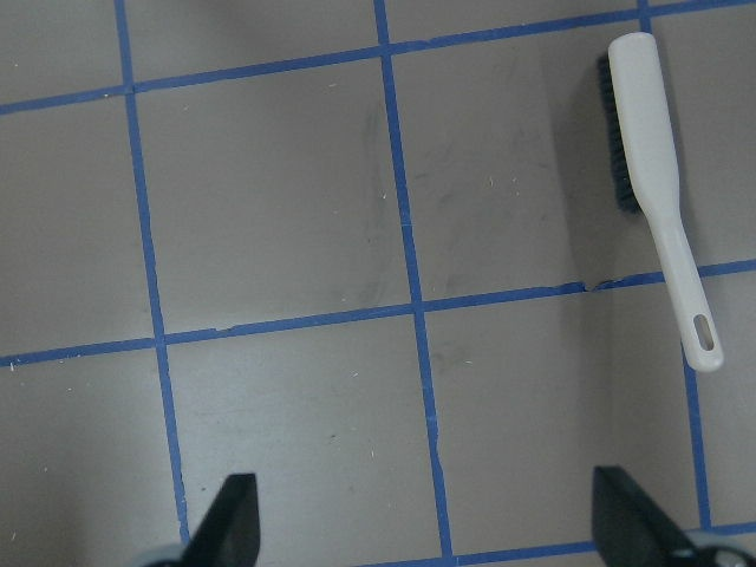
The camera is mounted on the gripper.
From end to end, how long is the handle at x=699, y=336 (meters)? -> 0.123
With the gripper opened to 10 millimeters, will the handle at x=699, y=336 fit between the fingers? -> no
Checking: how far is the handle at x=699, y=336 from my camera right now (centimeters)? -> 41.4
